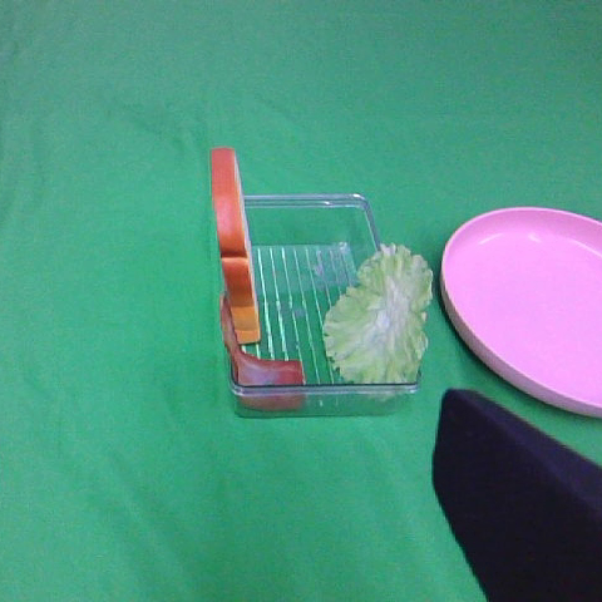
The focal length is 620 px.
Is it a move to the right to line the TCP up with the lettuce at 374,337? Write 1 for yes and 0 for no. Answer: 1
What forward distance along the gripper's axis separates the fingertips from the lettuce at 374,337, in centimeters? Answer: About 33.1cm.
